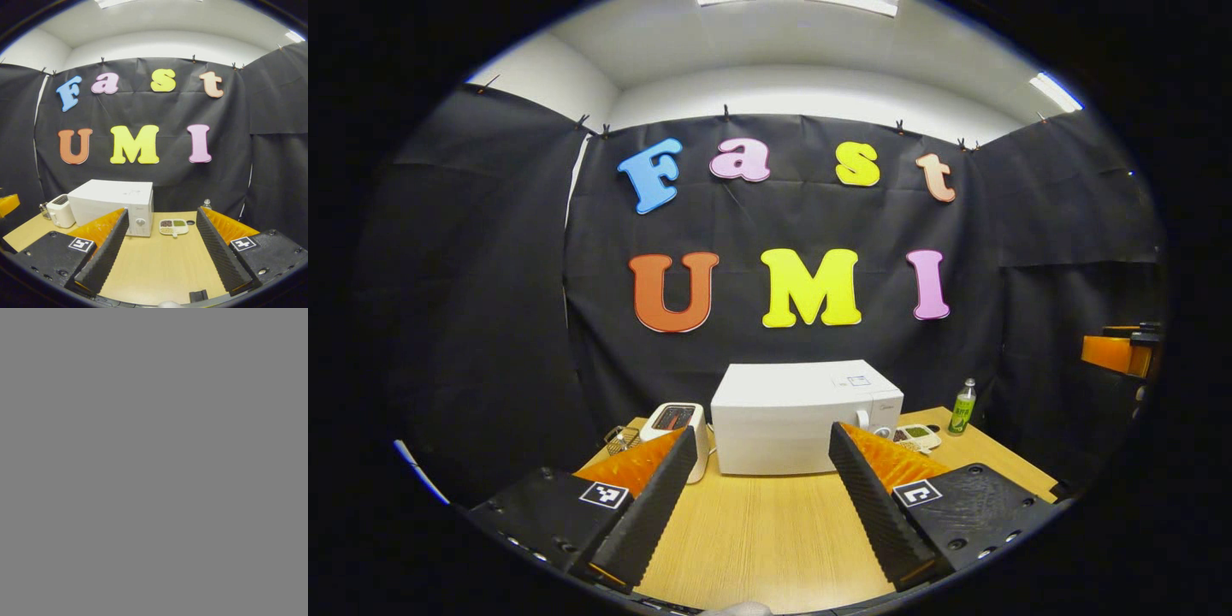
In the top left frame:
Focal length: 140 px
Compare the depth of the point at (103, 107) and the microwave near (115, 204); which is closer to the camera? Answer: The microwave near (115, 204)
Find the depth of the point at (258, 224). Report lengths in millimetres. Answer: About 685 millimetres
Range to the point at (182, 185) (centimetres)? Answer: About 94.0 centimetres
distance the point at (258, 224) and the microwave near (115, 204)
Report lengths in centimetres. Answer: About 104.8 centimetres
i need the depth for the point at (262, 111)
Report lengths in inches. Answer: About 27.4 inches
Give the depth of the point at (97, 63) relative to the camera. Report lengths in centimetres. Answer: About 85.9 centimetres
